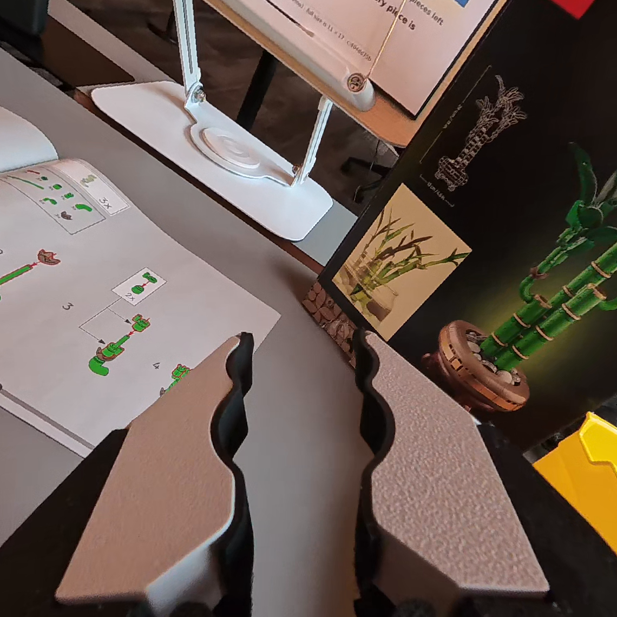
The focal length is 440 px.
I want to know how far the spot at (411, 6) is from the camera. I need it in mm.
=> 331 mm
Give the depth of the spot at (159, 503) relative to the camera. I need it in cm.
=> 7.2 cm
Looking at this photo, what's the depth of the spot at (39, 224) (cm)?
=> 26.7 cm
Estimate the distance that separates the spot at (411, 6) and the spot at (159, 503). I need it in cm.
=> 36.0 cm
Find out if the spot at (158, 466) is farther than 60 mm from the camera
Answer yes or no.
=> Yes
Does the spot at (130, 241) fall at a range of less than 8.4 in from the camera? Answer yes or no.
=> No
